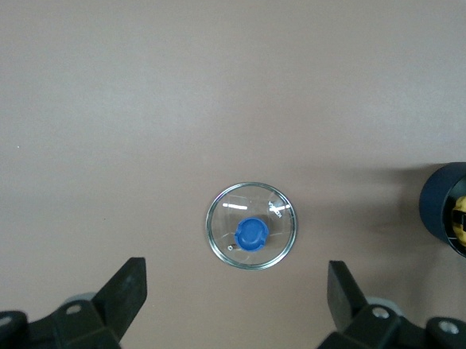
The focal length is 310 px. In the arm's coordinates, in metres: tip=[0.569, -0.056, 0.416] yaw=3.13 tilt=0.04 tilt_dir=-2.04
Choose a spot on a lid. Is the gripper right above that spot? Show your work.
Lid: pixel (251, 219)
Going straight down, the gripper lands at: (248, 182)
Gap right in the picture ≈ 0.006 m
Gap up in the picture ≈ -0.058 m
Picture right, in the arm's axes = (cos(yaw), sin(yaw)) = (cos(3.13), sin(3.13)) = (-1.000, 0.012)
Picture up, in the arm's axes = (-sin(yaw), cos(yaw)) = (-0.012, -1.000)
Move = gap right · picture right + gap up · picture up = 0.006 · (-1.000, 0.012) + (-0.058) · (-0.012, -1.000) = (-0.005, 0.058) m
New position = tip + move = (0.569, -0.056) + (-0.005, 0.058) = (0.564, 0.002) m
Distance to move = √((-0.005)² + 0.058²) = 0.058 m
Lined up (within 0.02 m)? 0.058 ≥ 0.02, so no
